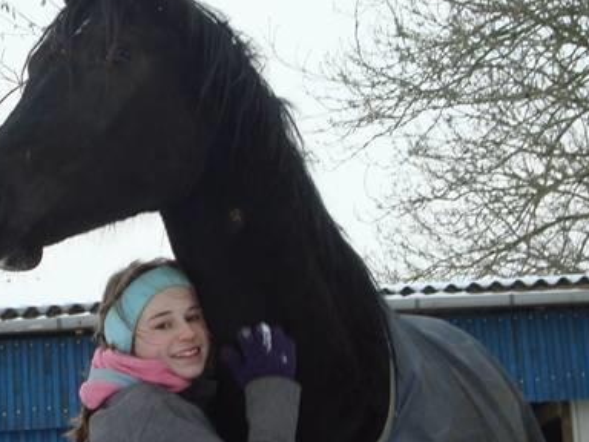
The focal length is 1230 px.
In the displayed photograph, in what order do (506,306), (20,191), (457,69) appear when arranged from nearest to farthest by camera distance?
(20,191) < (457,69) < (506,306)

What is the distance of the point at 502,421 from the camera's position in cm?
262

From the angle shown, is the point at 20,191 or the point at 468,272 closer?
the point at 20,191

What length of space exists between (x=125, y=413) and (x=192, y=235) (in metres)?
0.36

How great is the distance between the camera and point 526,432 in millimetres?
2819

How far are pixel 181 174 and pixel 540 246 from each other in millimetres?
12586

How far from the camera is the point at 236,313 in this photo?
2293mm

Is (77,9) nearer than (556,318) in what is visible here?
Yes

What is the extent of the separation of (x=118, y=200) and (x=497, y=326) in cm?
985

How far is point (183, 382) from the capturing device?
7.62ft

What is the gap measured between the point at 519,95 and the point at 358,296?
7.61m

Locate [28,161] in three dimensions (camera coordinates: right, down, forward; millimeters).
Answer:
(-476, -106, 2176)

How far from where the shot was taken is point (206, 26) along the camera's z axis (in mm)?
2360

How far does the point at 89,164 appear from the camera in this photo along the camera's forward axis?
87.2 inches

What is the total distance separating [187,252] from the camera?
2.35m

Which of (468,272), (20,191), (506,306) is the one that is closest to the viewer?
(20,191)

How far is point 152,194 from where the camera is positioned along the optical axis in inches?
89.4

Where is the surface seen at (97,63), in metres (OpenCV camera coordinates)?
(-0.37, -0.29, 2.28)

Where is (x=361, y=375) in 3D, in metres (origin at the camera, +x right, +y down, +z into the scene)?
(0.13, 0.29, 2.34)

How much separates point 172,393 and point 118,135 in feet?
1.61

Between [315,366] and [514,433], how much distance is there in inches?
22.6

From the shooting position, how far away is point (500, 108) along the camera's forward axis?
1041 cm
